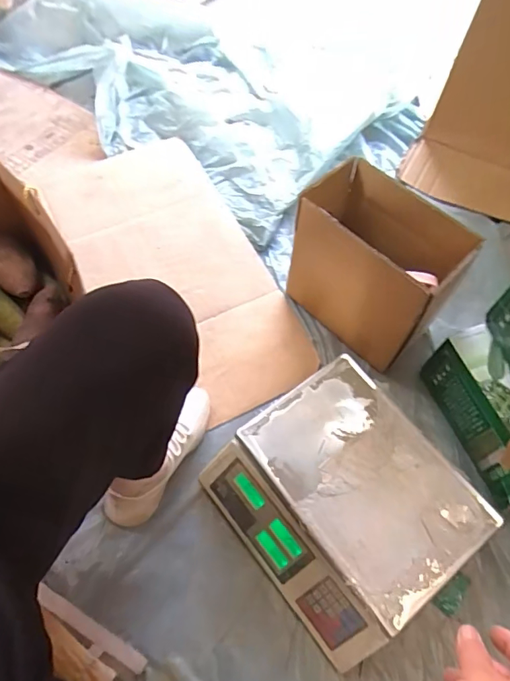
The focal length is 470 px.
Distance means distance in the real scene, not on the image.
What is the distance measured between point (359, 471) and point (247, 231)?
583 mm

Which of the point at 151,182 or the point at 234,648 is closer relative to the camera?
the point at 234,648

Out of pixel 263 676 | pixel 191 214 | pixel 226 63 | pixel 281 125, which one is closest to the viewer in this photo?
pixel 263 676

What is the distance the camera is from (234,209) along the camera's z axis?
42.19 inches

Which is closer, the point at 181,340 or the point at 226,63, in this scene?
the point at 181,340

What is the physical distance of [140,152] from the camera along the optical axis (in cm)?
117.6

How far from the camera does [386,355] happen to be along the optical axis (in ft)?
2.815

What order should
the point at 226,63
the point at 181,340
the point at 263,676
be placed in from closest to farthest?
the point at 181,340
the point at 263,676
the point at 226,63

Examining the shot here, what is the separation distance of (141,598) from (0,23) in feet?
5.247

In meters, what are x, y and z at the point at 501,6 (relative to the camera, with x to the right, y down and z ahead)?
(0.448, -0.609, 0.860)

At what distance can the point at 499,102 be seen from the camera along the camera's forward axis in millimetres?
1068

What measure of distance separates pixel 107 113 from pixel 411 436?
1.053m

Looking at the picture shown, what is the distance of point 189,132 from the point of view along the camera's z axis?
118.3 centimetres

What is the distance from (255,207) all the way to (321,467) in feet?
2.081

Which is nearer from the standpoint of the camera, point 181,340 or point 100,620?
point 181,340

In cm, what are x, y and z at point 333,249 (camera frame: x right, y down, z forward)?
(12.9, -15.0, 77.9)

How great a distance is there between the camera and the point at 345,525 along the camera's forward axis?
660 mm

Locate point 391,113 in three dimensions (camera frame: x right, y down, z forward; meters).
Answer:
(0.361, -0.600, 1.248)

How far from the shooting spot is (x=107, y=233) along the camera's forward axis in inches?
40.28

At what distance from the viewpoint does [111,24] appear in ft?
4.798

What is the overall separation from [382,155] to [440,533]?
0.934 m

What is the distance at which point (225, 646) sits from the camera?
663mm

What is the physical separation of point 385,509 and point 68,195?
0.945 m
